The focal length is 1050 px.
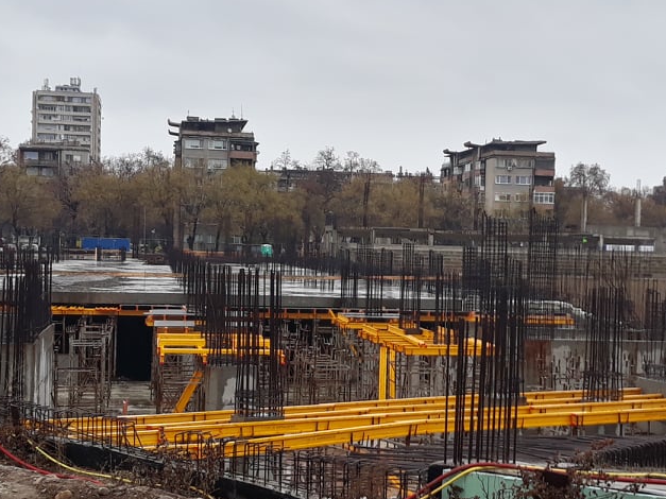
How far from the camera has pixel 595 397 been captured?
16846mm

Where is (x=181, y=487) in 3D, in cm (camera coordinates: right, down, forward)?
(-131, 207, 914)

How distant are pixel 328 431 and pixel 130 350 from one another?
15.4 metres

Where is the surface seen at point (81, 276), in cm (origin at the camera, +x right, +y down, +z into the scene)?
(-826, 92, 3536)

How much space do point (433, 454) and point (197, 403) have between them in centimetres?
831

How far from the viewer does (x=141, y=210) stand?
63.2 meters

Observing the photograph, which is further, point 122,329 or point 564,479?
point 122,329

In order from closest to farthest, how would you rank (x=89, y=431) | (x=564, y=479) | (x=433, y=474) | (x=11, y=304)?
(x=564, y=479), (x=433, y=474), (x=89, y=431), (x=11, y=304)

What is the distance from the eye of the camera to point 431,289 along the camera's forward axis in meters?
31.7

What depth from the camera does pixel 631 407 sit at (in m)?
15.5

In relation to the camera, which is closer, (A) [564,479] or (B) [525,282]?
(A) [564,479]

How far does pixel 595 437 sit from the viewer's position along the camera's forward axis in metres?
13.8

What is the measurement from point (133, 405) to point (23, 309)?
19.4ft

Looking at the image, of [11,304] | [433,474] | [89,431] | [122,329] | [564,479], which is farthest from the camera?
[122,329]

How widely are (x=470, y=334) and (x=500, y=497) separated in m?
15.4

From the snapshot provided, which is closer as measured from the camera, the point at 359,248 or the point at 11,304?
the point at 11,304

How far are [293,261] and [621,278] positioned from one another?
2507cm

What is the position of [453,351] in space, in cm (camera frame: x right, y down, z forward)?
(213, 182, 1837)

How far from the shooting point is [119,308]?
25648 mm

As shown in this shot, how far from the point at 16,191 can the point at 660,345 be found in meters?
48.2

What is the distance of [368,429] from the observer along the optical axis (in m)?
12.9

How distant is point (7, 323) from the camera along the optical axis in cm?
1635

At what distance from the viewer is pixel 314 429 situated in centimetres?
1296
